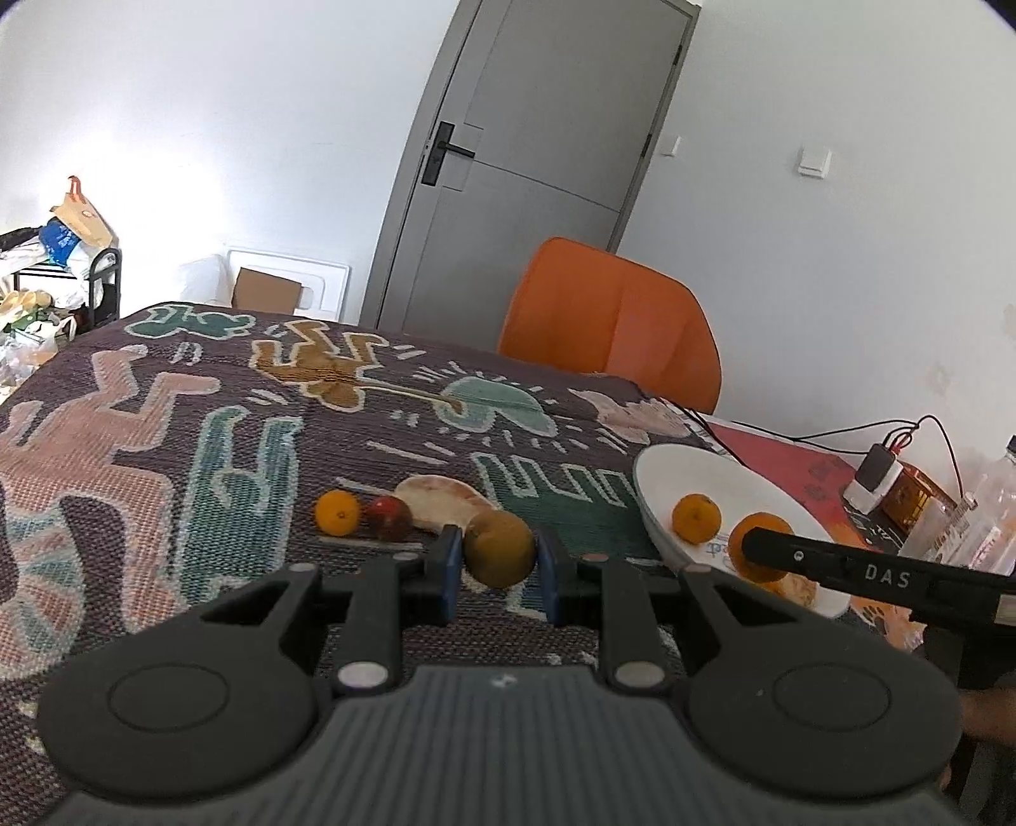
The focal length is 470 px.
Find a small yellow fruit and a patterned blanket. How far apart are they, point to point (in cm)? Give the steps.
Small yellow fruit: at (499, 549), depth ≈ 13.3 cm
Patterned blanket: at (167, 457), depth ≈ 22.8 cm
Gap across the image ≈ 19.8 cm
Depth gap = 22.8 − 13.3 = 9.5 cm
Total distance = √(gap across the image² + depth gap²) = √(19.8² + 9.5²) = 22.0 cm
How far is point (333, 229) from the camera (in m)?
1.48
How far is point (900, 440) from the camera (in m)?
0.55
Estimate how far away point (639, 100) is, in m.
1.46
